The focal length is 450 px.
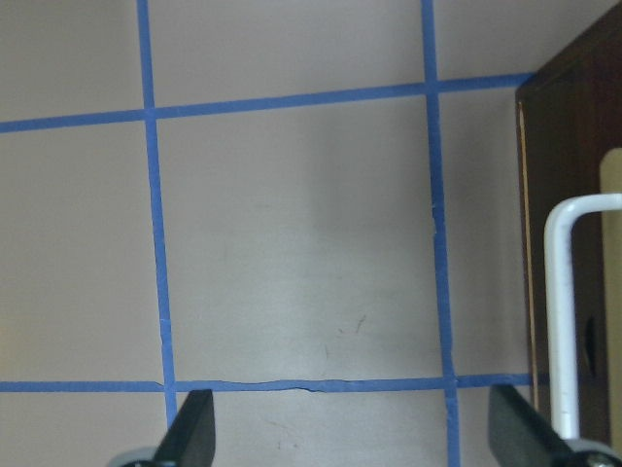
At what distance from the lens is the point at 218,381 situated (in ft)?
1.306

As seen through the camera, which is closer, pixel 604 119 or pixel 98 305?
pixel 604 119

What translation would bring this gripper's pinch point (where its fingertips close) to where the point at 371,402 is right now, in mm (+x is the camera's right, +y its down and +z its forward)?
(37, 84, 223)

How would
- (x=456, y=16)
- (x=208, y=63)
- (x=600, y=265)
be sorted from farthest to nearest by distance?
(x=208, y=63)
(x=456, y=16)
(x=600, y=265)

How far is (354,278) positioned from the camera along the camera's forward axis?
1.249ft

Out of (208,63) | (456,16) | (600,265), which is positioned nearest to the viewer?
(600,265)

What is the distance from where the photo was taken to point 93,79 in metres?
0.399

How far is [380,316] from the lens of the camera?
0.380 meters

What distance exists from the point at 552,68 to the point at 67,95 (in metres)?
0.392

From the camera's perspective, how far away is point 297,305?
0.387 m

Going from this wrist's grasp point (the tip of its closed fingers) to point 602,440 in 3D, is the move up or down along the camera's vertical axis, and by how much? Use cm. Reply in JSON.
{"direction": "down", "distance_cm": 5.4}

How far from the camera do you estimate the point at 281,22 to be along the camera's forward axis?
1.241 feet

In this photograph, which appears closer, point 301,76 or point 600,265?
point 600,265

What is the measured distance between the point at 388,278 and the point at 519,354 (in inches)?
4.81

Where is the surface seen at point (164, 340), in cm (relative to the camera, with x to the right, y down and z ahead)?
(-13.3, 9.3, 40.2)

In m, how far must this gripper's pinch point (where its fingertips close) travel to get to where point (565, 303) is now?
0.119

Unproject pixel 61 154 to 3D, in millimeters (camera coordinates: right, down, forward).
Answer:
(-227, -73, 406)

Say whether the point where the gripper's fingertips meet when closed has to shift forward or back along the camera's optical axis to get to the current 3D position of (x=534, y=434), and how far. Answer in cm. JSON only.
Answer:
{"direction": "back", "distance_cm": 4.6}

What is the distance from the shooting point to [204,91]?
388mm

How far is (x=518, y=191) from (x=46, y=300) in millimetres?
425

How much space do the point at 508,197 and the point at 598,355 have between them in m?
0.156

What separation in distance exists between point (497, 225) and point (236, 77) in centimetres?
25.0

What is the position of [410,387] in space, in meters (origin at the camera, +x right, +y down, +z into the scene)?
(0.081, 0.128, 0.379)

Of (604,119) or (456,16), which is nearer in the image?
(604,119)

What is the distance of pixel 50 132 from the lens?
40.6 cm

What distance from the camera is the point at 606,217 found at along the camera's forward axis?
0.722 ft

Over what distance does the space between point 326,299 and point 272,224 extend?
79mm
